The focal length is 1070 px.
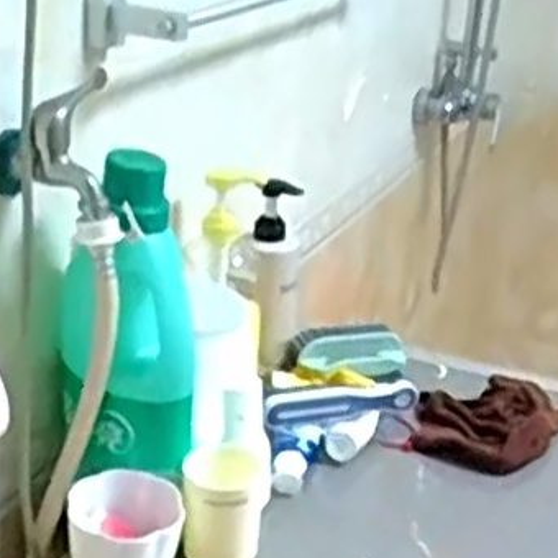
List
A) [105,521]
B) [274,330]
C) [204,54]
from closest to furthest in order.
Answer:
[105,521] → [274,330] → [204,54]

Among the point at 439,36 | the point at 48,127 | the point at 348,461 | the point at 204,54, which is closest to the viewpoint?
the point at 48,127

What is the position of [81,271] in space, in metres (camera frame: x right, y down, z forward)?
(-0.155, -0.005, 0.870)

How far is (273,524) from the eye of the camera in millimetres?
998

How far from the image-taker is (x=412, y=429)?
1.126 m

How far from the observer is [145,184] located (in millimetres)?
872

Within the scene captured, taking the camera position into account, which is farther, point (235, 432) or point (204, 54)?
point (204, 54)

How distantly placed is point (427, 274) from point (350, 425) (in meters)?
1.120

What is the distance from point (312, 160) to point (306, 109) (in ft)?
0.252

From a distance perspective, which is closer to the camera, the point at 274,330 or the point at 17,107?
the point at 17,107

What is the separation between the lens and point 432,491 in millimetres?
1033

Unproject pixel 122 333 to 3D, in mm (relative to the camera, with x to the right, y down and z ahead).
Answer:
(-124, 44, 871)

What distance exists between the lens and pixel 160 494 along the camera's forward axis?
0.891m

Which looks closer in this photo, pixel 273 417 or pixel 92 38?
pixel 92 38

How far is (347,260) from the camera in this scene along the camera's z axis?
1818 mm

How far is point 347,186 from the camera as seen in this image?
5.338ft

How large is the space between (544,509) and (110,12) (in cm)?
59.0

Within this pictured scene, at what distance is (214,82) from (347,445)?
0.599 m

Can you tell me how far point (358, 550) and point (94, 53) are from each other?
485mm

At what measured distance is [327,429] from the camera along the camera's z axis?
1108mm

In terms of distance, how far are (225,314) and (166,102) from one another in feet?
1.530

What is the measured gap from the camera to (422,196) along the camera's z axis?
6.761 ft

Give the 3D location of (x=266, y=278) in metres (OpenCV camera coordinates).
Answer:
(-0.013, -0.001, 1.156)
